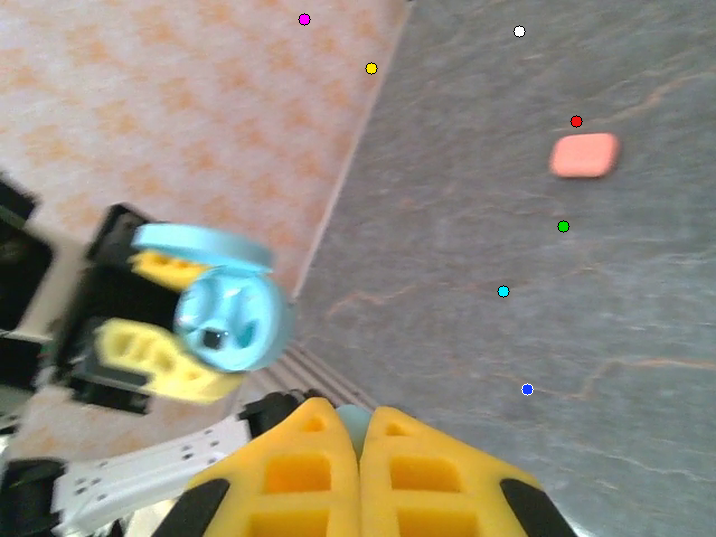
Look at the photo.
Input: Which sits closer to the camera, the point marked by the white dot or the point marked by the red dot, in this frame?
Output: The point marked by the red dot.
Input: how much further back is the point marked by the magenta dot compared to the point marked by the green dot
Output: 0.29 m.
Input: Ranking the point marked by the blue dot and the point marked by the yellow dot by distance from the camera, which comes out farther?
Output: The point marked by the yellow dot.
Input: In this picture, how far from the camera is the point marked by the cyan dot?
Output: 0.48 m.
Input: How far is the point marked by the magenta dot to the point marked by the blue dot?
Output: 0.68 m.
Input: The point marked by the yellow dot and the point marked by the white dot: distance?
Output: 0.35 m.
